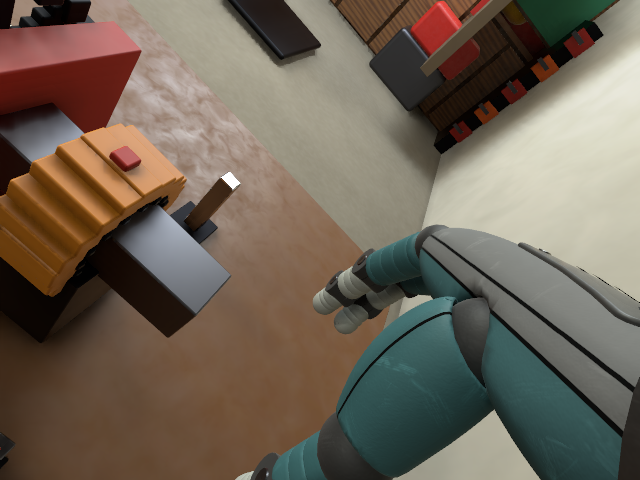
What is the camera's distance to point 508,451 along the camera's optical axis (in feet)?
3.72

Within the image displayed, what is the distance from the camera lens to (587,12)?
147.78 inches

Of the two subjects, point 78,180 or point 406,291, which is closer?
point 406,291

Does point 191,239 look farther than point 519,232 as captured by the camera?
No

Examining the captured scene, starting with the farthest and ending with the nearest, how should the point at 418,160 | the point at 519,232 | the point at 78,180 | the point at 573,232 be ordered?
the point at 418,160 → the point at 519,232 → the point at 573,232 → the point at 78,180

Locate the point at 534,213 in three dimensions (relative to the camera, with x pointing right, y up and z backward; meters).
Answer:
(1.156, 0.143, -2.037)

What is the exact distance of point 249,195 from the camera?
701 millimetres

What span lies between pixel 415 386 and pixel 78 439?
0.42 meters

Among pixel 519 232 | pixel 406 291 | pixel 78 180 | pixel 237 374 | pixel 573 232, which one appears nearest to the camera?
pixel 406 291

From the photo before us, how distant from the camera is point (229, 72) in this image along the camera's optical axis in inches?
92.93

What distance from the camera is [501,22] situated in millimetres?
4124

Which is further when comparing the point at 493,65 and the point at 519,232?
the point at 493,65

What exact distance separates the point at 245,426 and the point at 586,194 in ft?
6.51

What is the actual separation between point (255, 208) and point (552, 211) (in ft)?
5.89

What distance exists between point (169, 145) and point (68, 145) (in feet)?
1.28

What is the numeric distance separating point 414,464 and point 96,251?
30.2 cm

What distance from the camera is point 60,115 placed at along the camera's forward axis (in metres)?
0.31

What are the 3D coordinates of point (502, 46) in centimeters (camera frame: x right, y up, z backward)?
(202.2, 214.4, -419.0)

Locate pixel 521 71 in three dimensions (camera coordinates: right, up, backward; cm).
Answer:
(219.2, 183.3, -411.4)

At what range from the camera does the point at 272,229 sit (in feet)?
2.29

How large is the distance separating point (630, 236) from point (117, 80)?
1736mm

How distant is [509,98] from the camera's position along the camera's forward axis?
396.3 centimetres

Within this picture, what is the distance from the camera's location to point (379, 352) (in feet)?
0.26
